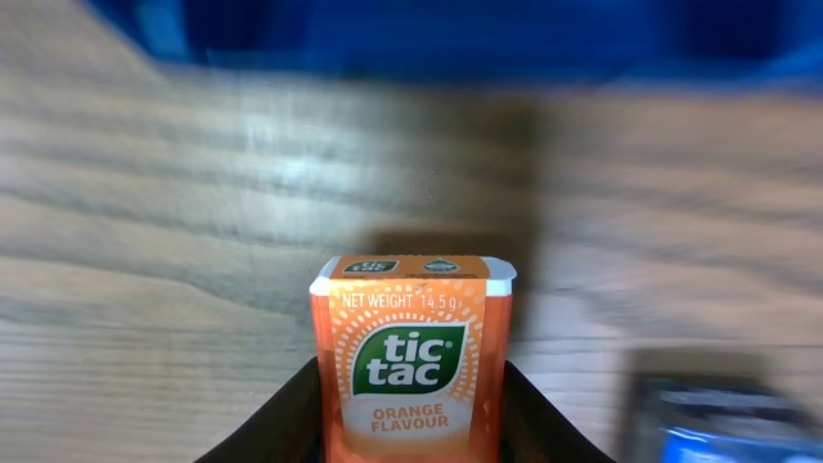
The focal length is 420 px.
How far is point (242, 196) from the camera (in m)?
0.112
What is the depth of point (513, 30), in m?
0.101
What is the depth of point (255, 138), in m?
0.109
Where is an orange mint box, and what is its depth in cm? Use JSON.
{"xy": [409, 310], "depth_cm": 7.6}
